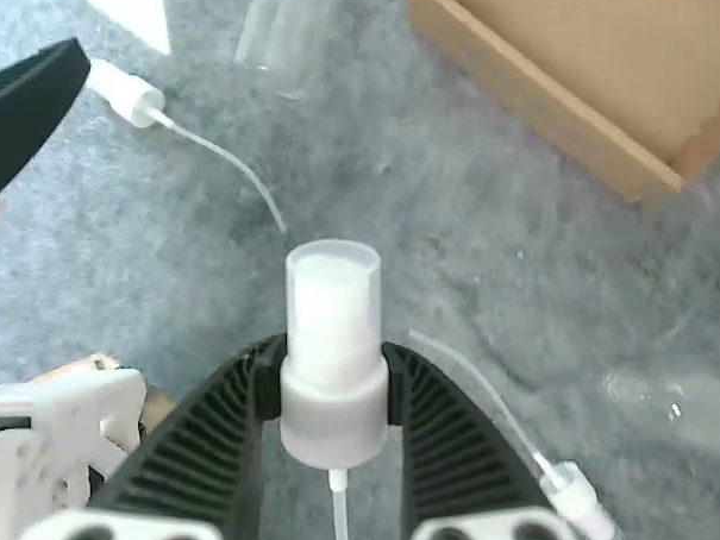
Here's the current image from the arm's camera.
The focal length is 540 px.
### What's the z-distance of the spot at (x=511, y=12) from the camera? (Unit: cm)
28.1 cm

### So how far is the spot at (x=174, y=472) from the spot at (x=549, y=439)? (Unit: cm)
23.5 cm

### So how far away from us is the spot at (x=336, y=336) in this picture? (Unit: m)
0.111 m

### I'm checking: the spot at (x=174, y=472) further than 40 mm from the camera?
Yep

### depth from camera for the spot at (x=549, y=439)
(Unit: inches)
10.9 in

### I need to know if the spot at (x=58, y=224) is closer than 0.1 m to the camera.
Nope

